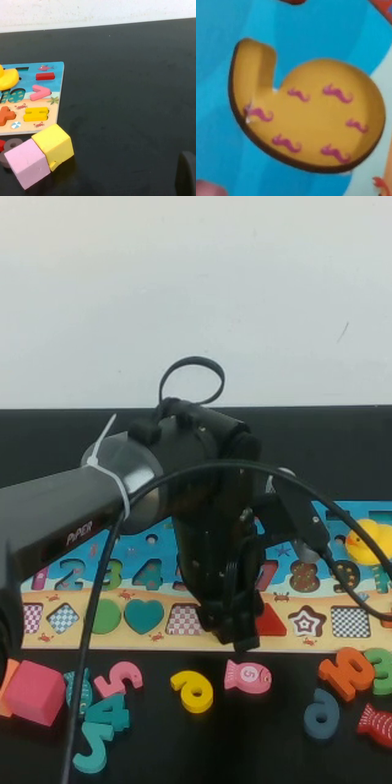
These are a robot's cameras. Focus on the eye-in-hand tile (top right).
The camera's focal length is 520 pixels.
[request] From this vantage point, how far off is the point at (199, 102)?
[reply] around 12.6 centimetres
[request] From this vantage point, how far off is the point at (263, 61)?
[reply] around 12.2 centimetres
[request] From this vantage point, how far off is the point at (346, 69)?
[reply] around 12.0 centimetres
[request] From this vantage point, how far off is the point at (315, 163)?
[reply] around 12.9 centimetres
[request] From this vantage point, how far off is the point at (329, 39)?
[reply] around 11.8 centimetres
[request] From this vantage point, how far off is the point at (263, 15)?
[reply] around 11.8 centimetres
